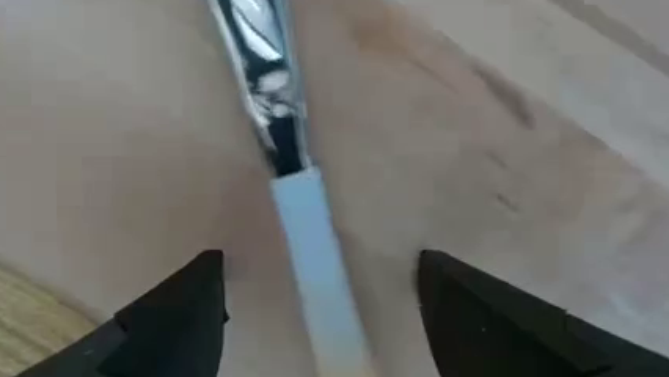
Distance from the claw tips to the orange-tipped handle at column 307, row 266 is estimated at 6 mm.
